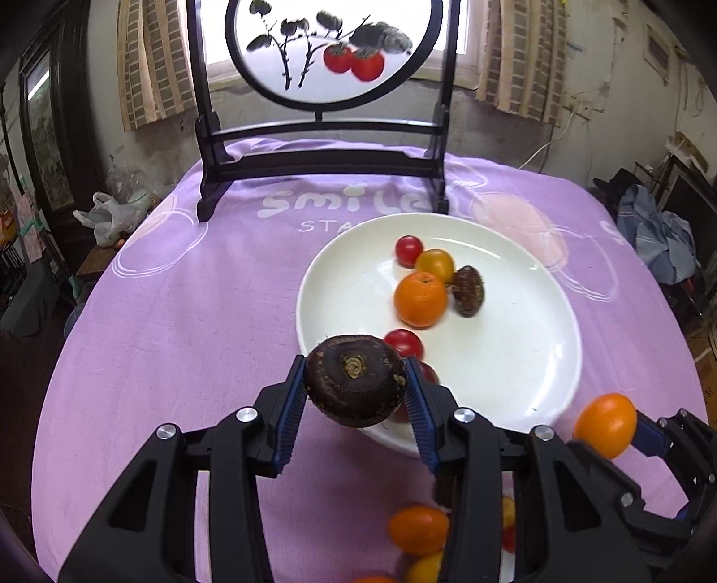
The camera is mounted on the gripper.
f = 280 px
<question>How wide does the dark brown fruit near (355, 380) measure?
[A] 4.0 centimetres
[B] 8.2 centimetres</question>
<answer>A</answer>
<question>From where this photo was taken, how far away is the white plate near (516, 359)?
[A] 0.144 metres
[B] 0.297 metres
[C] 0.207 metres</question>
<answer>C</answer>
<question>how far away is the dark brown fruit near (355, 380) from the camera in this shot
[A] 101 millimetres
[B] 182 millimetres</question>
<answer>A</answer>
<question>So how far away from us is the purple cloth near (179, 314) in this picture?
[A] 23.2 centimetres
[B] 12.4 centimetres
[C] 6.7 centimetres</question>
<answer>A</answer>
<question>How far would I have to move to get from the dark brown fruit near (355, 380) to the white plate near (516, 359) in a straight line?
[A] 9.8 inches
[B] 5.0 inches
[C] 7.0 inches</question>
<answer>C</answer>
